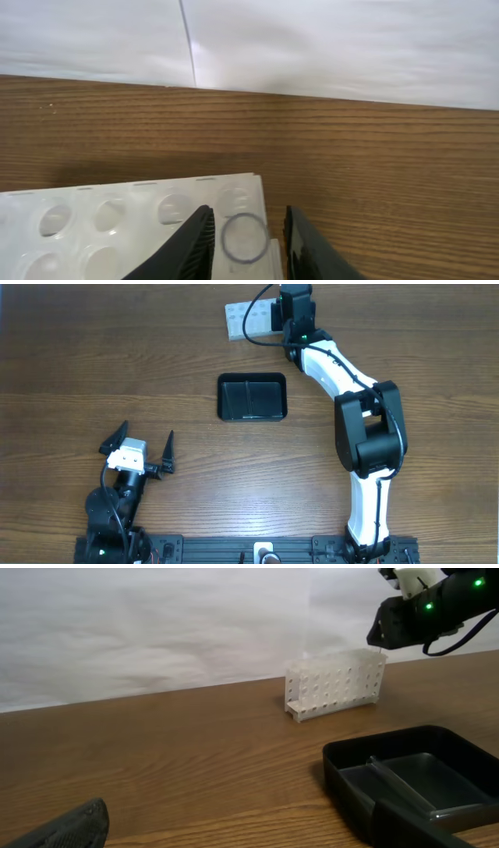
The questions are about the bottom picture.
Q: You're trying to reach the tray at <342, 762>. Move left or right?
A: right
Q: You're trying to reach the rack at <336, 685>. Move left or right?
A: right
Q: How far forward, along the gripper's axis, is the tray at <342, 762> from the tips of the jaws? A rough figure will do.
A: about 23 cm
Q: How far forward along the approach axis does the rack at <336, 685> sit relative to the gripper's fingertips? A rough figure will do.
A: about 39 cm
